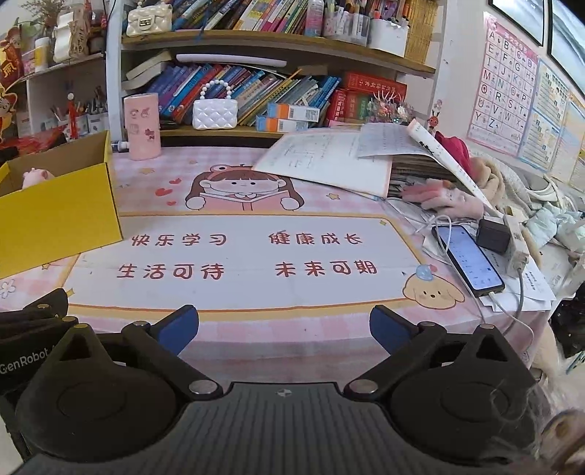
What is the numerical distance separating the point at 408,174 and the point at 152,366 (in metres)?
0.66

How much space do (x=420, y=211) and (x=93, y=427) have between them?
1.898ft

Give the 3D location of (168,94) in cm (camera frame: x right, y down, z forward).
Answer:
(-33.7, -43.8, 66.8)

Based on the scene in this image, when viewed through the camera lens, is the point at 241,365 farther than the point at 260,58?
No

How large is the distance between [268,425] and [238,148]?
0.72 m

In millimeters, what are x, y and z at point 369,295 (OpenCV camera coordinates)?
(104, 63, 314)

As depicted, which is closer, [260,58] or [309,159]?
[309,159]

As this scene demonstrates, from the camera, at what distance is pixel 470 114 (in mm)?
960

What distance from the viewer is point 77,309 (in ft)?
0.77

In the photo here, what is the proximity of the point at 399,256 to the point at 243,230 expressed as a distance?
0.767 ft

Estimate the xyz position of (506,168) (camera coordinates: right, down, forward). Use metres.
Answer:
(0.996, -0.332, 0.882)

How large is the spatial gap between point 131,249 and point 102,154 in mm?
241

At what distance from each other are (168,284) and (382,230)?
0.34 m

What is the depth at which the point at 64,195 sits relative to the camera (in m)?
0.25

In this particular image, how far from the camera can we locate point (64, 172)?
1.263 feet

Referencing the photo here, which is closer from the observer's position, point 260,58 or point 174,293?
point 174,293

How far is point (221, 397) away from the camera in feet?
0.18

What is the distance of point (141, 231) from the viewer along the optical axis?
362 millimetres

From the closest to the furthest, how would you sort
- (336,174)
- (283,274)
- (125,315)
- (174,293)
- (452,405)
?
(452,405) < (125,315) < (174,293) < (283,274) < (336,174)

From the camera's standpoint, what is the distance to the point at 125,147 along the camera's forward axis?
24.80 inches

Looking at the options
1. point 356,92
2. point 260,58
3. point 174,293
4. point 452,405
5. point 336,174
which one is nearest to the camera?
point 452,405

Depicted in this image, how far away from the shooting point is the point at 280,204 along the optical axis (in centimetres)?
46.7

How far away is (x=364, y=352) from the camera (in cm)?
26.2
